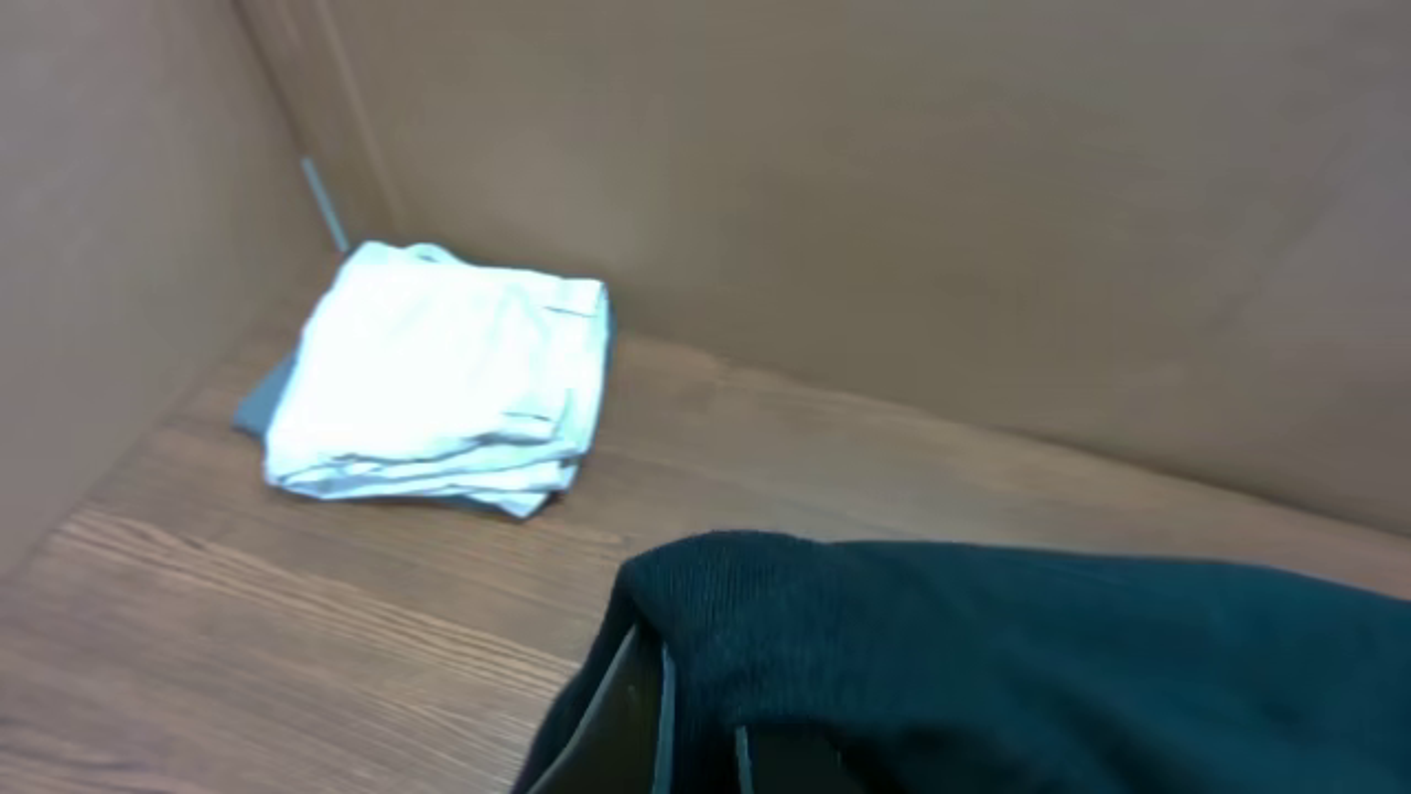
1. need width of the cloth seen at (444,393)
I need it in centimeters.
27.8 cm
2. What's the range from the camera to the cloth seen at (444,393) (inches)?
25.8 in
